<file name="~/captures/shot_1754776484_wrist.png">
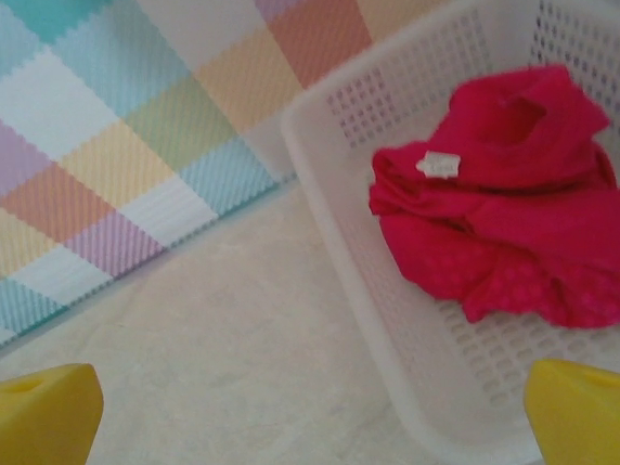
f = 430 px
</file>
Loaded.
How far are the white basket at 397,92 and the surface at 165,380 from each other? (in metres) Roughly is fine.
Around 0.38 m
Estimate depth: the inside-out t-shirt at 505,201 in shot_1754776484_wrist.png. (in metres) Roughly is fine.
Around 0.28 m
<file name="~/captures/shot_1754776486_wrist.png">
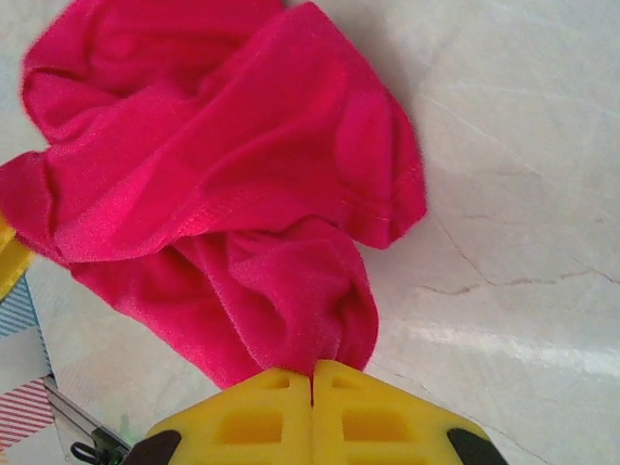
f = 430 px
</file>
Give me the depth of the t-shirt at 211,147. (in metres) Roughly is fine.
Around 0.16 m
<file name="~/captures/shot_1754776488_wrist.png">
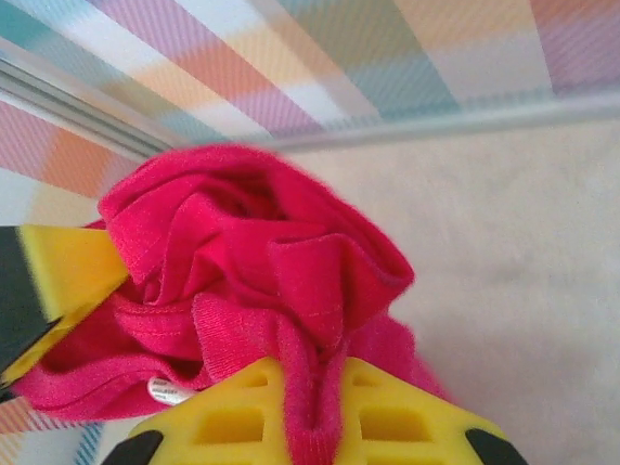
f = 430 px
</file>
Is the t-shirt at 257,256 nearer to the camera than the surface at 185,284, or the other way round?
The t-shirt at 257,256
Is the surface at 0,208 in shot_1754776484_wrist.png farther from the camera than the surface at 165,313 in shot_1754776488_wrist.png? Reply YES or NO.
YES
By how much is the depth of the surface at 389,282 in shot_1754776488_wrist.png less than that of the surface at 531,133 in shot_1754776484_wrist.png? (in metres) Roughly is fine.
0.15 m
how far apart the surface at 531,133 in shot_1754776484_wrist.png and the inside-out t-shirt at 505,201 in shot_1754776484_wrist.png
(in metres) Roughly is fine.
Around 0.05 m
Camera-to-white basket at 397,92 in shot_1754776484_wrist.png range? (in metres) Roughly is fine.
Around 0.43 m
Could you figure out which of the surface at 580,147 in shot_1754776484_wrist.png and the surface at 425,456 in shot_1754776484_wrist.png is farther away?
The surface at 425,456 in shot_1754776484_wrist.png
